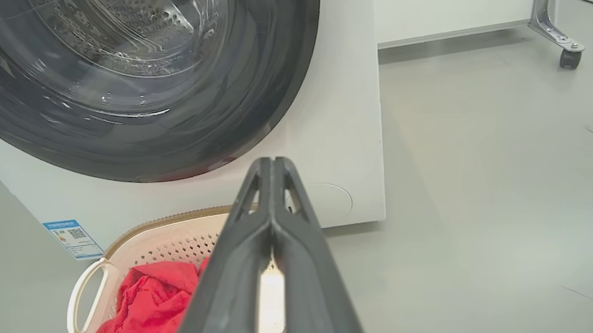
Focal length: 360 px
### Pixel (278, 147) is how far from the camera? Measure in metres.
Its depth is about 0.512 metres.

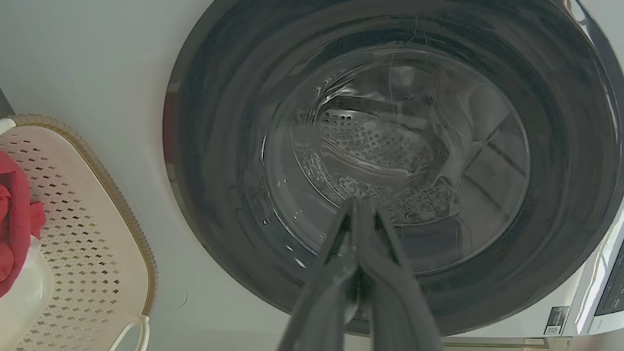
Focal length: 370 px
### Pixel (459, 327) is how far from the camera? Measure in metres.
Its depth is about 0.471 metres.

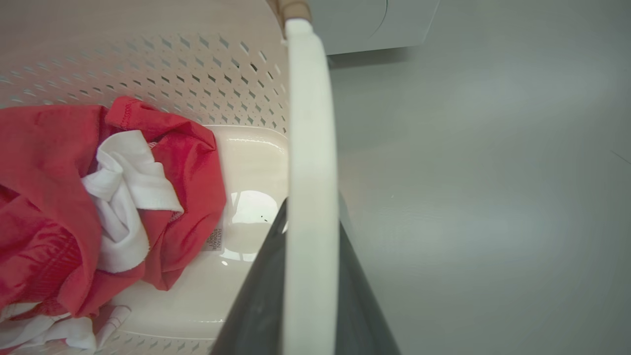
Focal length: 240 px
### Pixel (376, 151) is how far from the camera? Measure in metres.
Its depth is about 0.227 metres.

